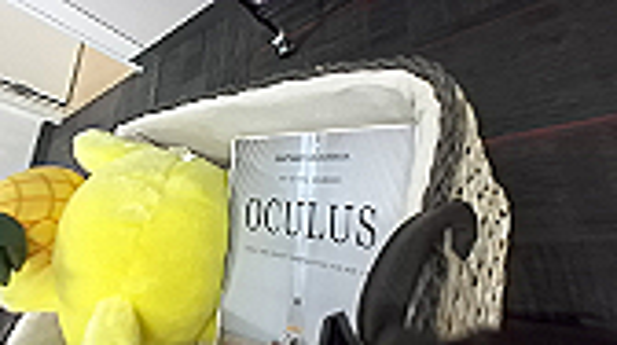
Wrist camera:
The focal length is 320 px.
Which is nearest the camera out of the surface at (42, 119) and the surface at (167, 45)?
surface at (167, 45)

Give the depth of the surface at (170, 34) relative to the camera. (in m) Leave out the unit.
1.78

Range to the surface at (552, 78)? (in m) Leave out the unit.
0.75

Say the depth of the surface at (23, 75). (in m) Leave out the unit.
2.58

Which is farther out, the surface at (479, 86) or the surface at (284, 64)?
surface at (284, 64)

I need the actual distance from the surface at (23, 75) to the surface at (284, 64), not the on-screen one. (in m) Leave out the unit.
2.55

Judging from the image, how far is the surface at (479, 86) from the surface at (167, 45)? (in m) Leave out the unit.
1.69

